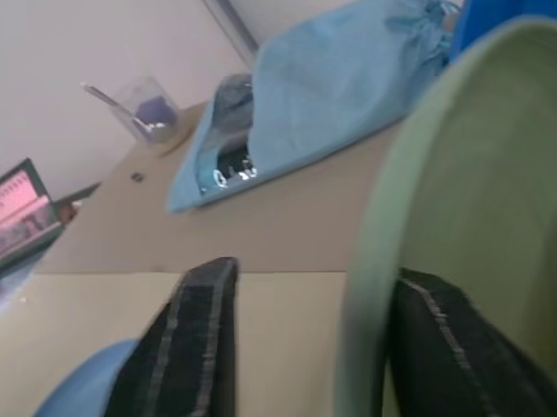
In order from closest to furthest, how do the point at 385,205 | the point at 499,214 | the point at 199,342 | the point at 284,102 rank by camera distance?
1. the point at 199,342
2. the point at 385,205
3. the point at 499,214
4. the point at 284,102

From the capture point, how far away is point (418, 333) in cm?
7.7

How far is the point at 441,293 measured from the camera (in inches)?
3.10

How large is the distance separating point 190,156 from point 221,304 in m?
0.574

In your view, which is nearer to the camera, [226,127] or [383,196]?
[383,196]

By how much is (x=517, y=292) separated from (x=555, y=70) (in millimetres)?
66

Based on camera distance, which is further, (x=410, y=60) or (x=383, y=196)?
(x=410, y=60)

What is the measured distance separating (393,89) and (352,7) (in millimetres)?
138

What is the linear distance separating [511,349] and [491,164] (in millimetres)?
84

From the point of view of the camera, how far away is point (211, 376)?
62 millimetres

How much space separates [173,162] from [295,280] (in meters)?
0.406

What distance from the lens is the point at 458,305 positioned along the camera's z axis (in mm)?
76

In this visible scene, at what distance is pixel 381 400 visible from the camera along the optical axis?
0.085 metres

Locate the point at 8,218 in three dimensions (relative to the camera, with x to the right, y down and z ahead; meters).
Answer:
(-0.566, 0.022, 1.055)

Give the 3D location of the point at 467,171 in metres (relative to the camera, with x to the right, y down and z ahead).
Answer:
(0.049, -0.010, 0.135)

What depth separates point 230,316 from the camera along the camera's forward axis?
0.077 metres

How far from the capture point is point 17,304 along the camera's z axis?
0.731m

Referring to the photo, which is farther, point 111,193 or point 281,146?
point 111,193

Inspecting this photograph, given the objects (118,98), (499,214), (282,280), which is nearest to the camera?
(499,214)

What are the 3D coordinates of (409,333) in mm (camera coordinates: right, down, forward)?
(20, 20, 80)

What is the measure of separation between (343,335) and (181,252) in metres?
0.491

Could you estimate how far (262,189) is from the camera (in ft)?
1.855

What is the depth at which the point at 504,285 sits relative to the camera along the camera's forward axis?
15.0cm
